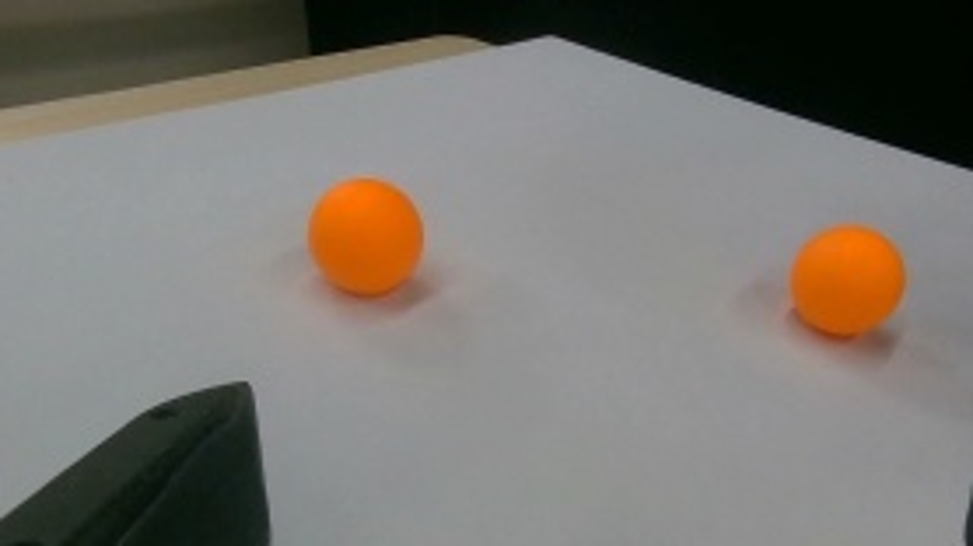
* **viewer distance to the orange ping-pong ball seen at column 365, row 232:** 25.5 cm.
* **the orange ping-pong ball seen at column 365, row 232 span across:** 3.8 cm.
